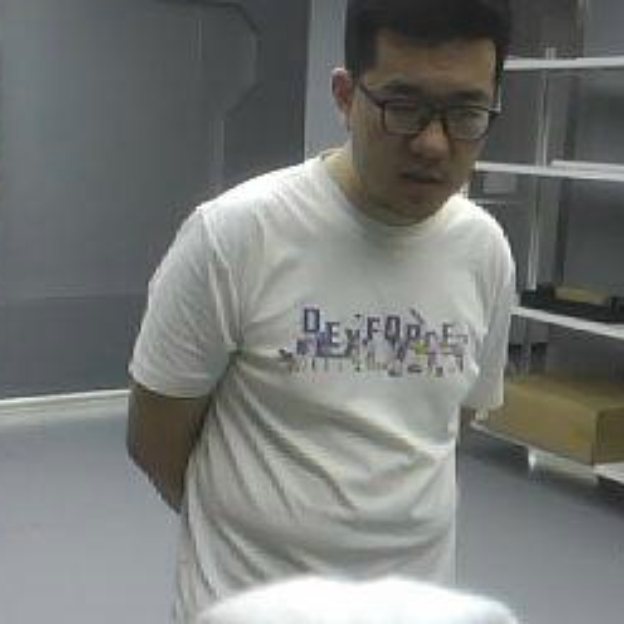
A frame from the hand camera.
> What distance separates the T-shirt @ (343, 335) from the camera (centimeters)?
143.5 centimeters, roughly.
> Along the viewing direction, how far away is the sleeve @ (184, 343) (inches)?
Roughly 57.0 inches.
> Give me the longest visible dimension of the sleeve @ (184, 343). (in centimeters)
Around 19.7 centimeters long.
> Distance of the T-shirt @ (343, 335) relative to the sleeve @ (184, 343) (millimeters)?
Approximately 185 millimeters.
